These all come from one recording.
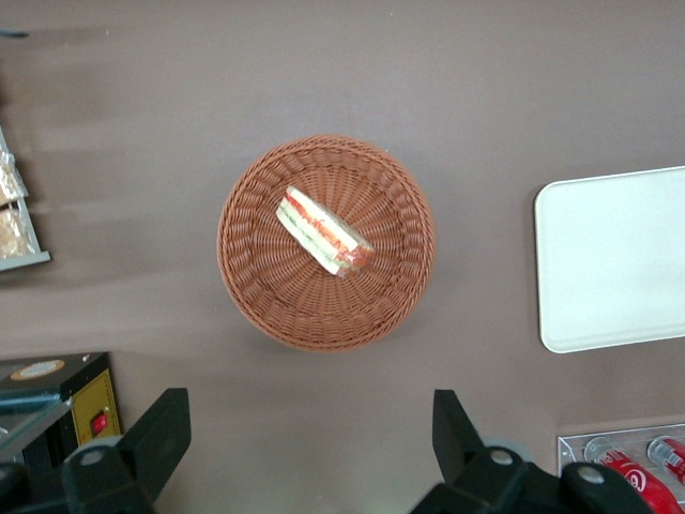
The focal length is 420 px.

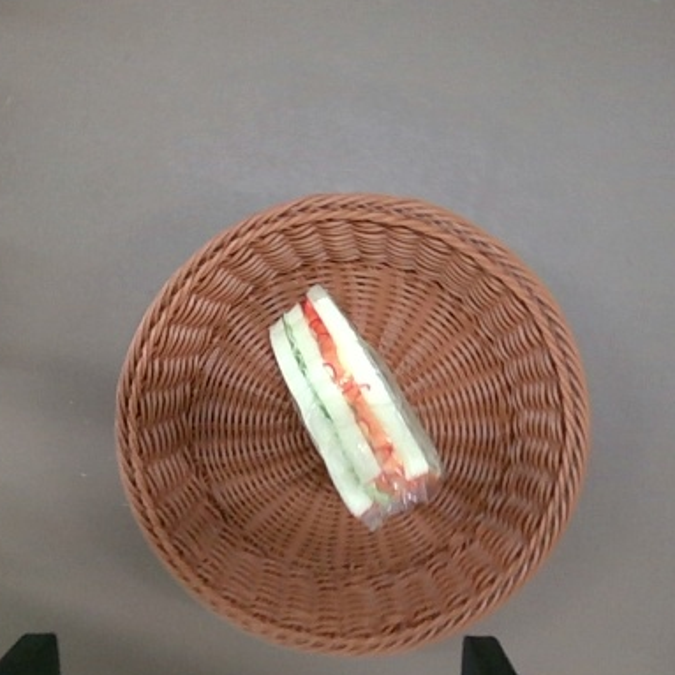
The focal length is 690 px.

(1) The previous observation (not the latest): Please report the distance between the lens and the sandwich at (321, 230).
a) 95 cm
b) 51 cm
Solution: b
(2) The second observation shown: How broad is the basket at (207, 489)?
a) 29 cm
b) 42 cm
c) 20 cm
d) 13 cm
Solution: a
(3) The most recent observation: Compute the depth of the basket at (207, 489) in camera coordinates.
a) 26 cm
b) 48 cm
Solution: b
